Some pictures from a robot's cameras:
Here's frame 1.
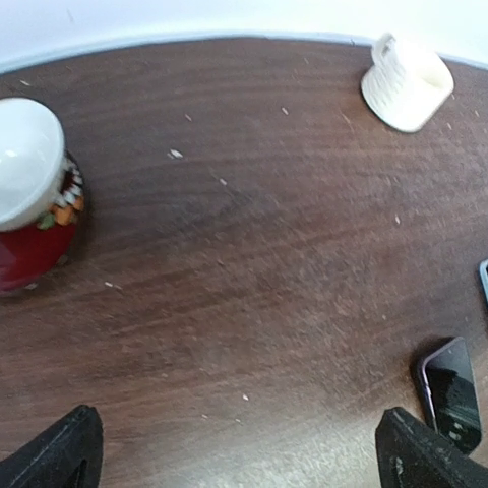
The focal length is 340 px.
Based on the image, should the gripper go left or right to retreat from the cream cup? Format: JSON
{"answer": "left"}
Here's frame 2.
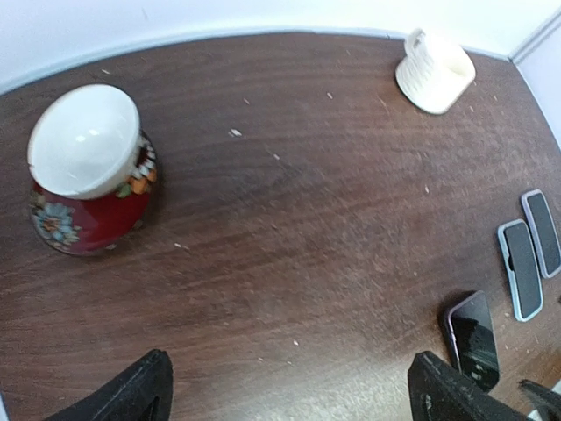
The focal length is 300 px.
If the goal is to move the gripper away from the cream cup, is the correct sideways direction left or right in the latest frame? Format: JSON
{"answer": "left"}
